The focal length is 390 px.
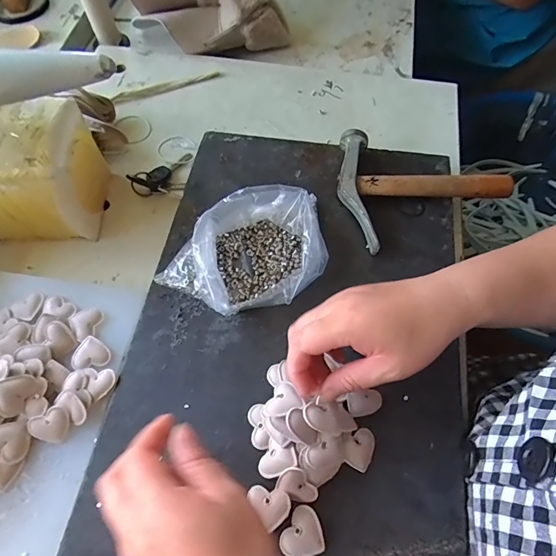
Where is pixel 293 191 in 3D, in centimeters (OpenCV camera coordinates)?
(1.5, -8.4, 38.1)

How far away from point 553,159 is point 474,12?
0.311m

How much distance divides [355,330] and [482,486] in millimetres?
122

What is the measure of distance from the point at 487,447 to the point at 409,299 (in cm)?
10.6

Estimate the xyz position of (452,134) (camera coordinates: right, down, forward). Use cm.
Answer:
(21.8, -18.0, 49.0)

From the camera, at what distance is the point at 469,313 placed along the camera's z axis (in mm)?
273

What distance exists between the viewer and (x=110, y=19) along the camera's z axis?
60.6 cm

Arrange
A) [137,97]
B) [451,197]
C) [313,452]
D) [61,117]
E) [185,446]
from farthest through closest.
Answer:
[137,97] > [451,197] > [61,117] > [313,452] > [185,446]

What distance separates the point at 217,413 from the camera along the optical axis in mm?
339

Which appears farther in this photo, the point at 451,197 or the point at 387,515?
the point at 451,197

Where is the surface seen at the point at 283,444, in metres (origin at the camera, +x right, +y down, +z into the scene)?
(0.005, 0.130, 0.309)

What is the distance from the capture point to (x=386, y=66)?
1.940 ft

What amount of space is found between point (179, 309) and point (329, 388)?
168 mm

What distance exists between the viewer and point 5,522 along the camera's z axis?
1.012 ft

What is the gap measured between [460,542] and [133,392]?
0.283m

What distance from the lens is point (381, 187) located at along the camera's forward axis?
41.4 cm

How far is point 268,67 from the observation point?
55.0 cm

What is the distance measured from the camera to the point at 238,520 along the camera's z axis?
211 mm

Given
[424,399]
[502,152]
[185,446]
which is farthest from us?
[502,152]

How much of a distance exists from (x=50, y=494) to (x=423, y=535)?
291 millimetres

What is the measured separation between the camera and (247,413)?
336mm

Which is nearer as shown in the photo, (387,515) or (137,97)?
(387,515)

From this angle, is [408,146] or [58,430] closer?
[58,430]
